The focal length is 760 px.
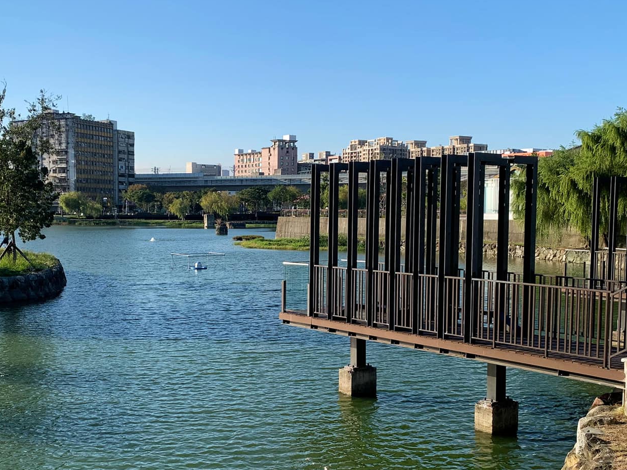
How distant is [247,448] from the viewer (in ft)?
53.5

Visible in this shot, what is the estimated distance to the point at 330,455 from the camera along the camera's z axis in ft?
52.8

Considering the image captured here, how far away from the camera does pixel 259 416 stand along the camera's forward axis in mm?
18955

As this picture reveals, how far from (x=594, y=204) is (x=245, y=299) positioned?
26.9m

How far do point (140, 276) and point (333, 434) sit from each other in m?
44.2

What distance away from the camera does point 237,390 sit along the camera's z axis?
850 inches

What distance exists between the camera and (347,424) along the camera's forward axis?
60.4 feet

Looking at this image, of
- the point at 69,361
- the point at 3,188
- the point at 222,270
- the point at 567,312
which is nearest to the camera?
the point at 567,312

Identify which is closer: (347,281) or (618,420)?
(618,420)

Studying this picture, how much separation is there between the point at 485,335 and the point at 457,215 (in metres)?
2.98

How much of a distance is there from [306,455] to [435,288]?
15.6ft

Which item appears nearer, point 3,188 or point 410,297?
point 410,297

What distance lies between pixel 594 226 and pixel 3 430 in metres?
15.0

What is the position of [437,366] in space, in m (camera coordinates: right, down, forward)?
(4.00, 4.29, 25.05)

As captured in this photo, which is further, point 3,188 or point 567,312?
point 3,188

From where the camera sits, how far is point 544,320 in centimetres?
1694

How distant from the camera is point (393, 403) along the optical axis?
20426 mm

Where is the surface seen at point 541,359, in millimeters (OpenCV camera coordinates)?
(4330, 2385, 14901)

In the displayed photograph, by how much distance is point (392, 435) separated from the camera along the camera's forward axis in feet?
57.7

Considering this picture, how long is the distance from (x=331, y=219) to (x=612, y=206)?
6.99 meters

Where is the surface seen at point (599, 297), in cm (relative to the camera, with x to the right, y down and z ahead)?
(550, 123, 1524)

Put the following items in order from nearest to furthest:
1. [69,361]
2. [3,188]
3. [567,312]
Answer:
[567,312], [69,361], [3,188]

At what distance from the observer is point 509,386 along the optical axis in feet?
72.3
